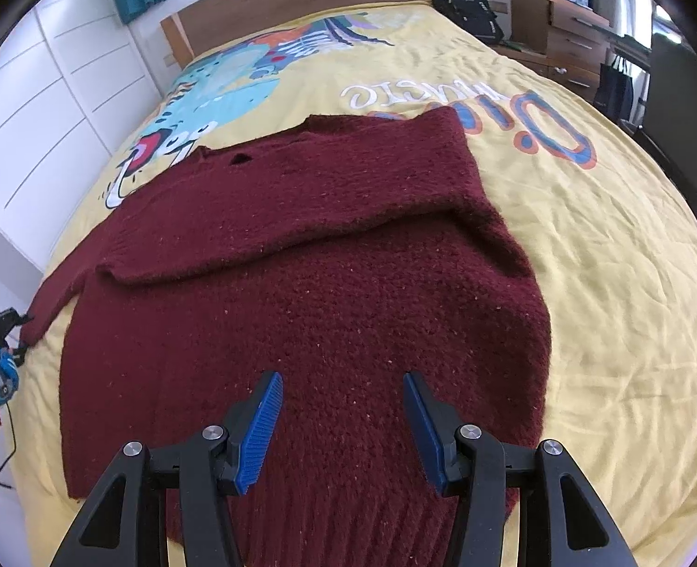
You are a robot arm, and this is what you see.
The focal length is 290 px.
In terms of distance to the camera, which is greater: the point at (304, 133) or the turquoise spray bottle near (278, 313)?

not in this picture

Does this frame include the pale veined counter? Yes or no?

no

i need the depth for the dark red knitted sweater near (303, 299)
Use m.

0.197

Between the point at (422, 256) and the point at (432, 158), which is nearer the lens?

point at (422, 256)

